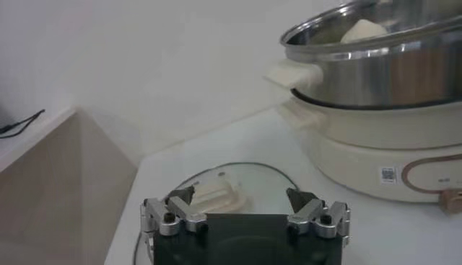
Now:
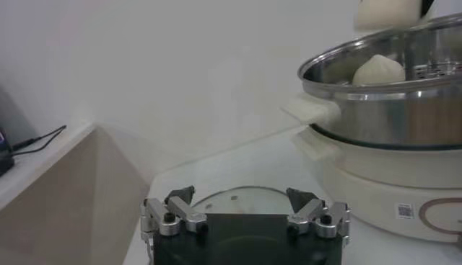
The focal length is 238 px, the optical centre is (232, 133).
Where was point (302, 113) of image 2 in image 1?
[284, 78]
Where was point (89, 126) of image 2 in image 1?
[68, 108]
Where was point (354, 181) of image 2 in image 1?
[339, 148]
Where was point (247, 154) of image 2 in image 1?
[234, 132]
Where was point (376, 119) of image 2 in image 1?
[359, 79]
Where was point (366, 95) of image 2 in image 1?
[349, 54]
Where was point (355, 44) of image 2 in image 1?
[340, 11]
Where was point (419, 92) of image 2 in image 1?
[403, 45]
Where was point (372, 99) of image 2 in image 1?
[355, 58]
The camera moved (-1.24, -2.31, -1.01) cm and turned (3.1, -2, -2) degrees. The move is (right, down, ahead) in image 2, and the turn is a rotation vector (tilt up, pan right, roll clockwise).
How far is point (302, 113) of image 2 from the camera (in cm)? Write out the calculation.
Match in image 1: (284, 78)
Lens distortion: small
Without the rotation = (284, 78) rotated by (-3.1, 2, 2) degrees = (294, 93)
Parallax in y = 93 - 113 = -20 px
Pixels from centre = 93 - 133 = -40 px
Depth = (focal length × move down - pixels from centre × move ahead) / parallax = (238 × (-2.31) - (-40) × (-1.01)) / (-20) = (-549.78 - 40.4) / (-20) = -590.18 / (-20) = 29.5 cm
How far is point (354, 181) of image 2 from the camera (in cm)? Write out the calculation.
Match in image 1: (339, 148)
Lens distortion: small
Without the rotation = (339, 148) rotated by (-3.1, 2, 2) degrees = (349, 165)
Parallax in y = 165 - 181 = -16 px
Pixels from centre = 165 - 133 = 32 px
Depth = (focal length × move down - pixels from centre × move ahead) / parallax = (238 × (-2.31) - 32 × (-1.01)) / (-16) = (-549.78 - (-32.32)) / (-16) = -517.46 / (-16) = 32.3 cm
